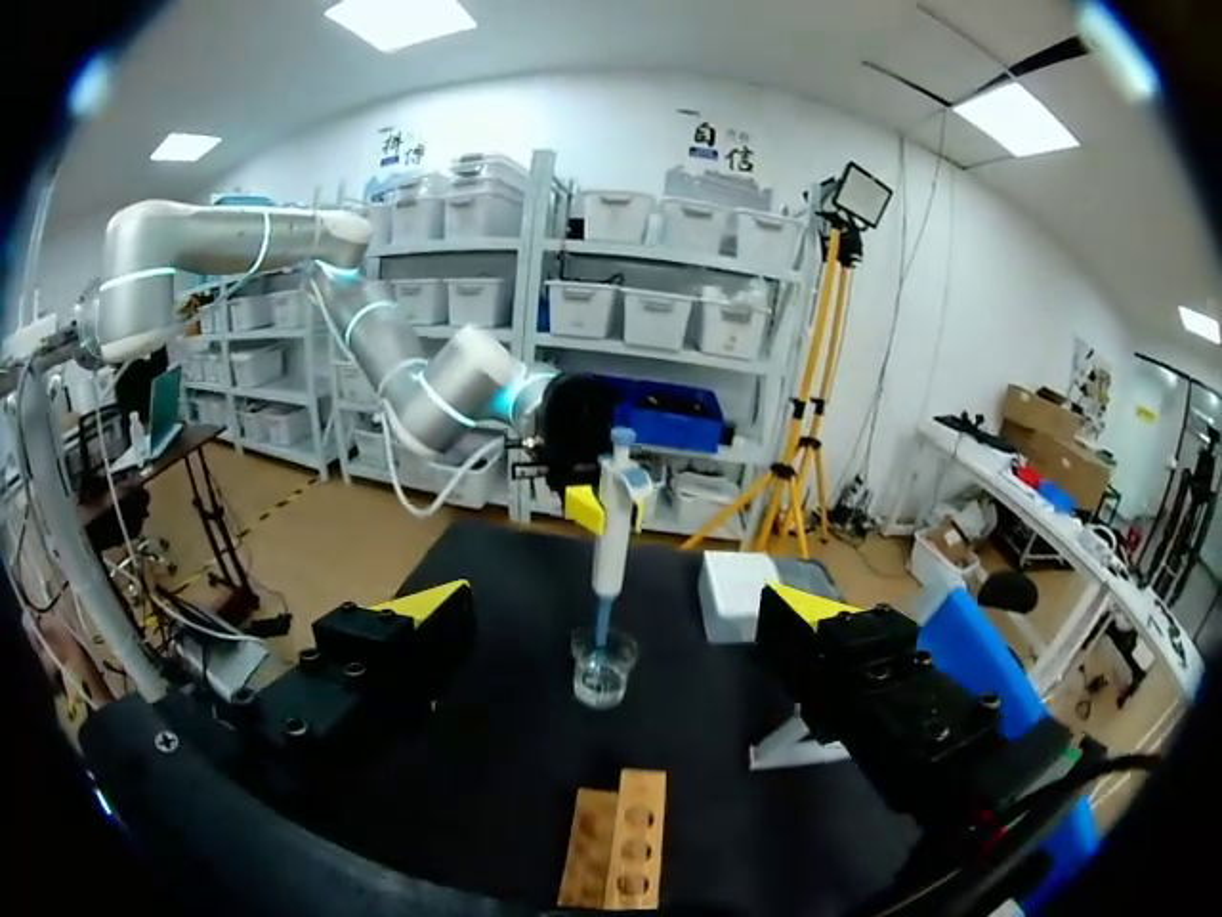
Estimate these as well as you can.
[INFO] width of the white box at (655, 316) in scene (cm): 24
